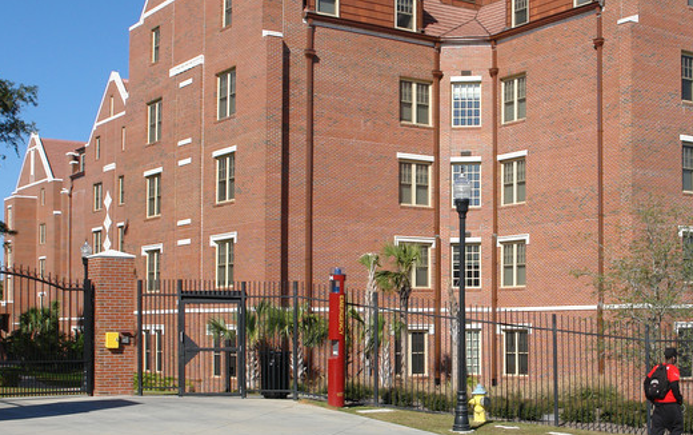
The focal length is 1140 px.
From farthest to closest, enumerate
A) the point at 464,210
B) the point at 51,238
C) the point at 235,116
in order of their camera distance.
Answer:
the point at 51,238, the point at 235,116, the point at 464,210

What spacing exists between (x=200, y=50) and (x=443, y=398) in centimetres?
1999

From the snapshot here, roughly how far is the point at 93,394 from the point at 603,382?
15.9 meters

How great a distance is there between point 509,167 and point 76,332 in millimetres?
19356

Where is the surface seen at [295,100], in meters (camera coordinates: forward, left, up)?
(39.17, 1.71, 3.98)

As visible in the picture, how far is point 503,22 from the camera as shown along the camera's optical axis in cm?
4368

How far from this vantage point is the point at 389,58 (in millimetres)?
41692

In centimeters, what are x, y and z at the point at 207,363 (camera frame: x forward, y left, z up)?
(4024, 475, -503)

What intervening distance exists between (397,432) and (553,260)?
785 inches

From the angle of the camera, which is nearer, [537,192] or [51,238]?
[537,192]

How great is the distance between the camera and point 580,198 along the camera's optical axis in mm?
38197

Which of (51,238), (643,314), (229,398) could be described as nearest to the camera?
(229,398)

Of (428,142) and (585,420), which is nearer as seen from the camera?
(585,420)

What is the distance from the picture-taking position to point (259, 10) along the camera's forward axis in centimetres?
3890

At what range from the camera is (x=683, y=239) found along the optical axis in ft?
116

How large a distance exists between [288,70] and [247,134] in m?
2.62

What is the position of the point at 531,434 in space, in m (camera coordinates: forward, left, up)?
(20.85, -3.40, -3.99)

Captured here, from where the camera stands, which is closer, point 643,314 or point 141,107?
point 643,314

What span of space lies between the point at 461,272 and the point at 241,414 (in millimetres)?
5089

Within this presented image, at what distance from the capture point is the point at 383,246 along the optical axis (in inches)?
1606

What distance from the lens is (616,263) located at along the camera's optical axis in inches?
1384

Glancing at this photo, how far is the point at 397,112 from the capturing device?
41760 millimetres

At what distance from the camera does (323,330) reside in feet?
110
